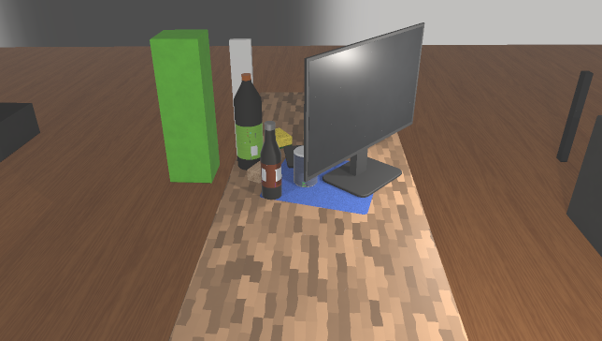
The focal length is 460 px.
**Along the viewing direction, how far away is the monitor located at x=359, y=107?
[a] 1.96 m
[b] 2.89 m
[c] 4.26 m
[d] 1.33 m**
[d] 1.33 m

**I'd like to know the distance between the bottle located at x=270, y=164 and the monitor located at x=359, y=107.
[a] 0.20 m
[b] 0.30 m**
[b] 0.30 m

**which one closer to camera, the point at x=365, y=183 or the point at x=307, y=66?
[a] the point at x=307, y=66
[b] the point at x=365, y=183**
[a] the point at x=307, y=66

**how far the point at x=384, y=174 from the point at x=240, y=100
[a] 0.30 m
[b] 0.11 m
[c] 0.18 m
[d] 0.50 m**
[d] 0.50 m

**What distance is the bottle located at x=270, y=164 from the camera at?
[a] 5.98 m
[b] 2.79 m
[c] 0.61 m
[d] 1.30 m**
[d] 1.30 m

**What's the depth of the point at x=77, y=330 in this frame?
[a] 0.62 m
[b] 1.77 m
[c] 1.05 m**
[b] 1.77 m

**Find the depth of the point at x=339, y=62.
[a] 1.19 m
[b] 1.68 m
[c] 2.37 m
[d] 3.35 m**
[a] 1.19 m

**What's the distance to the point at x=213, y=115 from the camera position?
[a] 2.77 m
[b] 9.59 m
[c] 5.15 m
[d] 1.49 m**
[a] 2.77 m

